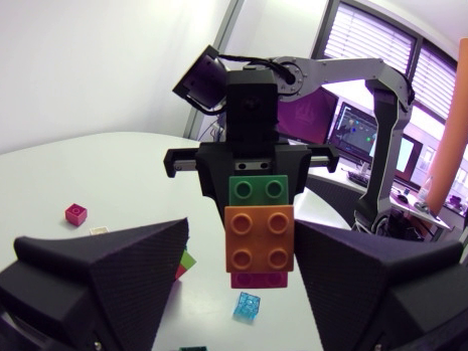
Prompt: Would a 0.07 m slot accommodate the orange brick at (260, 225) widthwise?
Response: Yes.

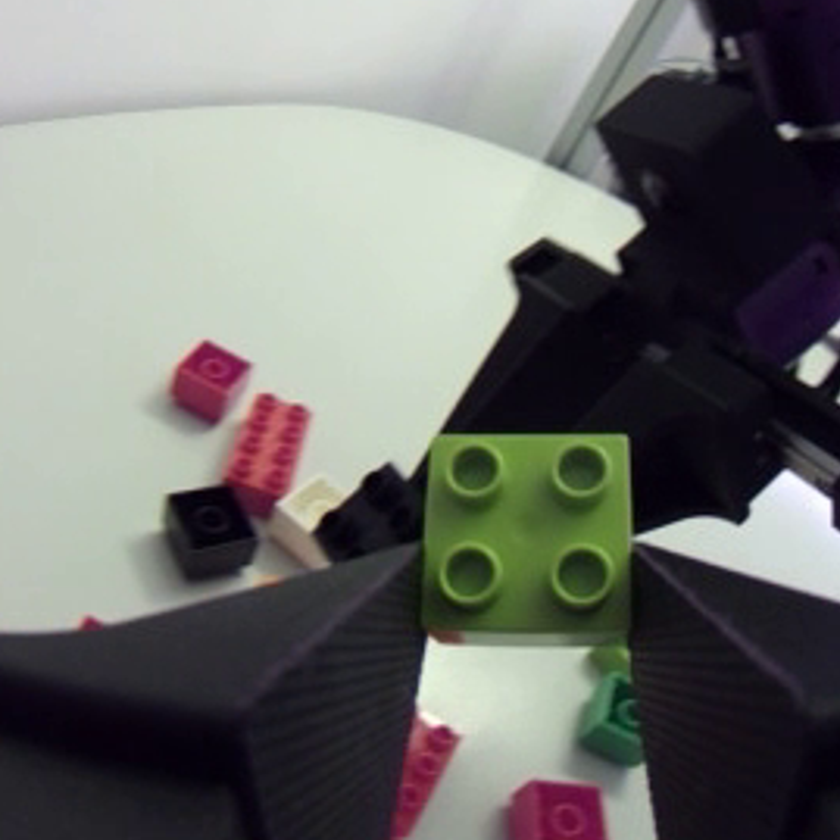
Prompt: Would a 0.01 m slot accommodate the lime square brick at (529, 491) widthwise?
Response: No.

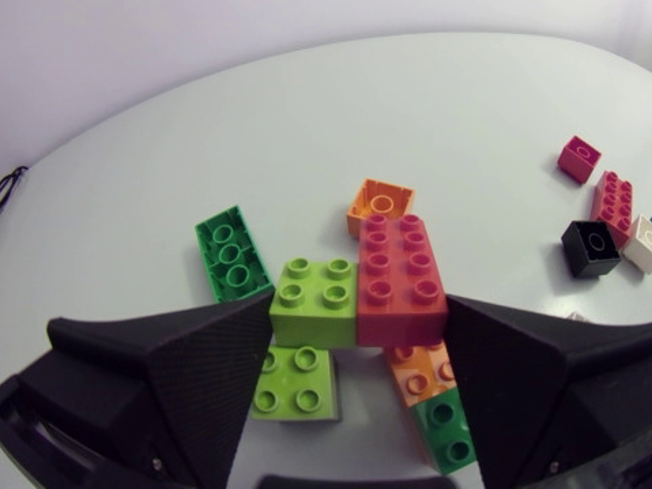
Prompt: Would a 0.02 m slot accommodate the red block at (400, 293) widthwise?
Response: No.

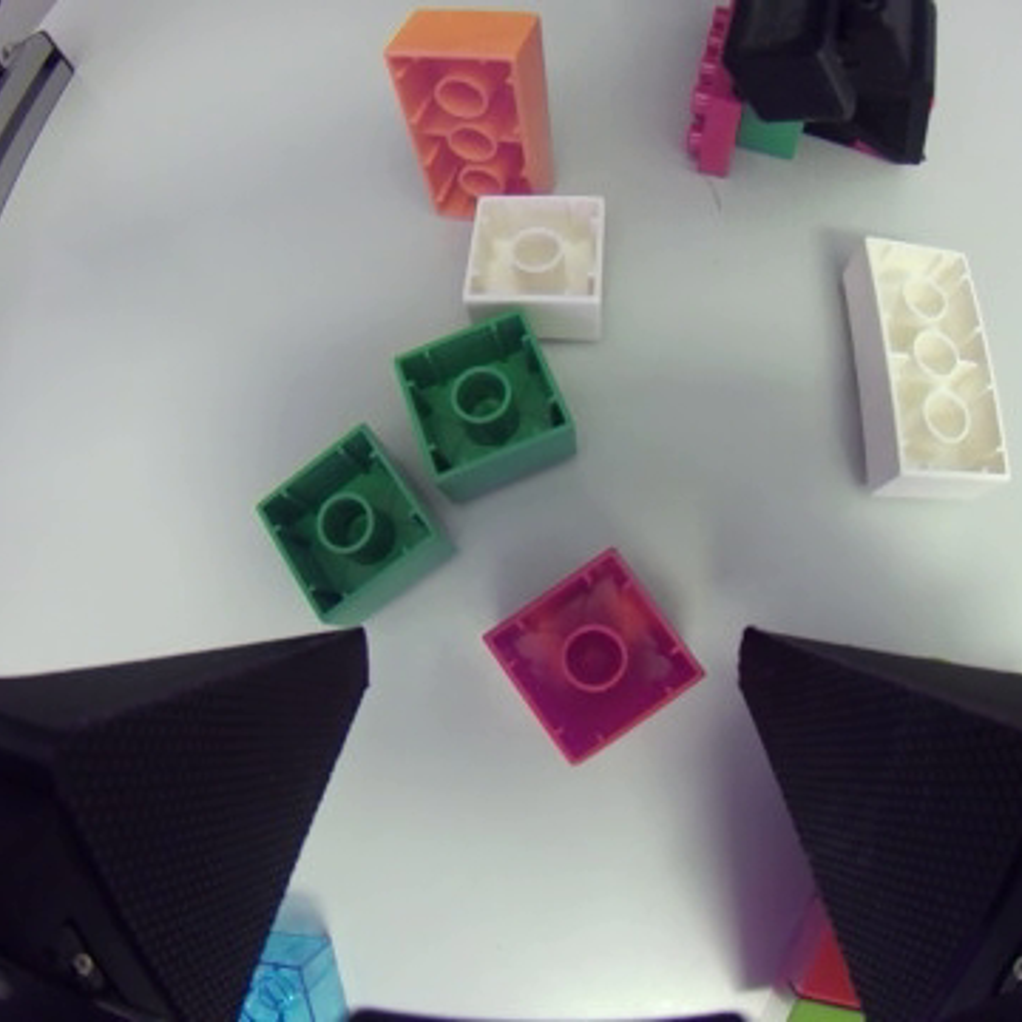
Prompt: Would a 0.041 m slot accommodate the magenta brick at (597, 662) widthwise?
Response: Yes.

